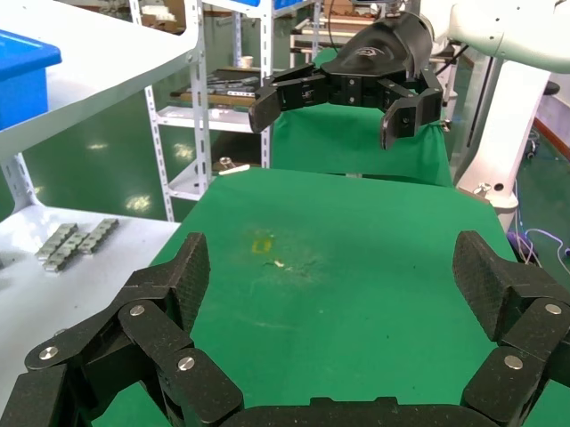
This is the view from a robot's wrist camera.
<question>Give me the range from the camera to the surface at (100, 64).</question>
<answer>About 54.3 centimeters.</answer>
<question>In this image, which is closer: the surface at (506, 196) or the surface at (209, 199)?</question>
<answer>The surface at (209, 199).</answer>
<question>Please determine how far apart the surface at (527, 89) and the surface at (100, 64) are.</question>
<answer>About 162.9 centimeters.</answer>
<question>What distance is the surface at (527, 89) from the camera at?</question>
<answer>About 154.2 centimeters.</answer>
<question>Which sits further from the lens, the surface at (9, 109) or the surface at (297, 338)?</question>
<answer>The surface at (297, 338).</answer>
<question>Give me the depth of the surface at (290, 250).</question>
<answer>About 64.5 centimeters.</answer>
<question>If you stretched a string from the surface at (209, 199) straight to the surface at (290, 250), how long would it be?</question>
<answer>About 21.9 centimeters.</answer>
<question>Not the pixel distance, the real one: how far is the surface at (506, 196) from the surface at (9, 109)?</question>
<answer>About 185.9 centimeters.</answer>
